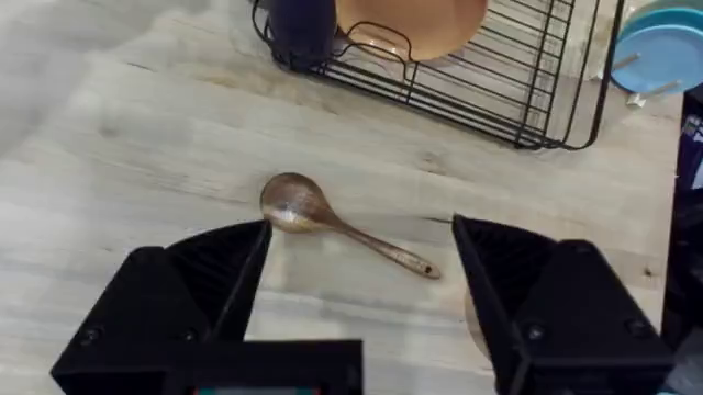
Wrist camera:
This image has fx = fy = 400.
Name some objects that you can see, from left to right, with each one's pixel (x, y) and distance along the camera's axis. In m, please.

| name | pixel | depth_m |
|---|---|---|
| wooden spoon | [292, 202] | 0.468 |
| dark blue cup | [303, 31] | 0.398 |
| orange bowl | [406, 30] | 0.487 |
| black wire dish rack | [535, 75] | 0.558 |
| blue plastic lid | [651, 21] | 0.492 |
| blue plastic lid | [668, 54] | 0.509 |

